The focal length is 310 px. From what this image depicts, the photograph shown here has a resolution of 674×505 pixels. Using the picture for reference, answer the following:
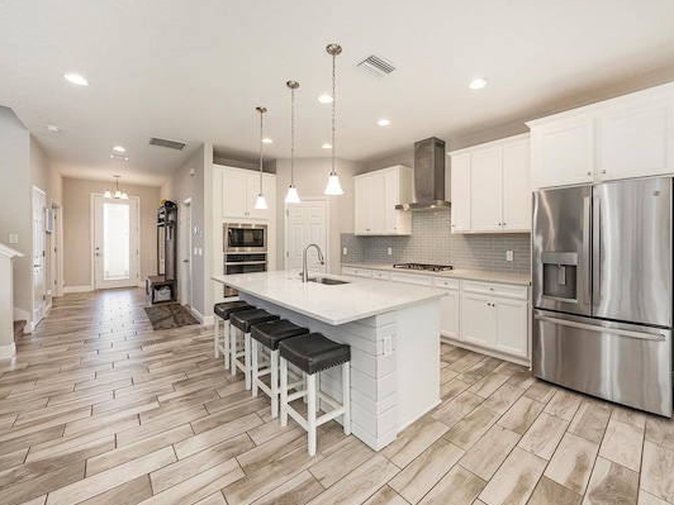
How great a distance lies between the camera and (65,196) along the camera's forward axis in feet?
25.8

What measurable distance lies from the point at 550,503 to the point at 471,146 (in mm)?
3735

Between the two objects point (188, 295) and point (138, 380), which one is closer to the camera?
point (138, 380)

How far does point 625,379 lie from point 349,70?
11.0 feet

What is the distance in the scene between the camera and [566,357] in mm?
2652

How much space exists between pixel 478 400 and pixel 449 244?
240 cm

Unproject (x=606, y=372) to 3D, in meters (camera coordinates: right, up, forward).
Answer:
(2.20, -0.98, 2.45)

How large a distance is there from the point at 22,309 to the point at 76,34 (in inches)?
168

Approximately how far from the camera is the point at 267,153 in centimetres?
524

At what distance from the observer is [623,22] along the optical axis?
6.29 ft

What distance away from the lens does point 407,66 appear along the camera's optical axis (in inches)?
98.6

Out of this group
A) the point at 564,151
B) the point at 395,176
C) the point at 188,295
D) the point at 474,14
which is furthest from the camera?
the point at 188,295

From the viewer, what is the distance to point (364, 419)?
82.2 inches

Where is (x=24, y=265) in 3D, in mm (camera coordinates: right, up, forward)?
(-4322, -169, 4579)

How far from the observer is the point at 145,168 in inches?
264

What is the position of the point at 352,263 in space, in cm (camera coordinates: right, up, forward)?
(30, -20, 552)

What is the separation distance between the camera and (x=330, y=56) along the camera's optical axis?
7.88 ft

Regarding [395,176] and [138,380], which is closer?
[138,380]

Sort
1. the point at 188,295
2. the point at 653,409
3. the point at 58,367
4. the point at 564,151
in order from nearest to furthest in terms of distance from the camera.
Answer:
1. the point at 653,409
2. the point at 564,151
3. the point at 58,367
4. the point at 188,295

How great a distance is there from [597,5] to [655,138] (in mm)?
1153

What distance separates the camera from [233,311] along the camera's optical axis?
3169 mm

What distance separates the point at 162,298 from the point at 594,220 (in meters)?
7.14

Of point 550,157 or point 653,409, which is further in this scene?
point 550,157
